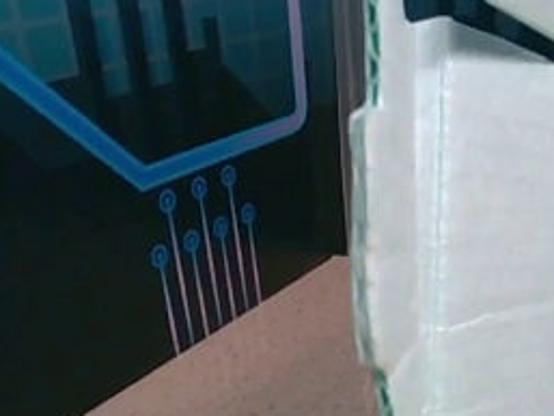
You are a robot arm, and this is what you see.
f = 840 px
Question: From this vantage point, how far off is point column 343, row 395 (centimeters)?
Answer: Approximately 60.2 centimeters.

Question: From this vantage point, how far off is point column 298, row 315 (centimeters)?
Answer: Approximately 74.3 centimeters.

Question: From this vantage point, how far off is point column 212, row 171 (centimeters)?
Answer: Approximately 71.1 centimeters.

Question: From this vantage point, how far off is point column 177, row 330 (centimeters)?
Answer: Approximately 69.0 centimeters.

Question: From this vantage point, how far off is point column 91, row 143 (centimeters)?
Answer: Approximately 60.8 centimeters.

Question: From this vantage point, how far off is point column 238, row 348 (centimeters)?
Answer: Approximately 69.4 centimeters.

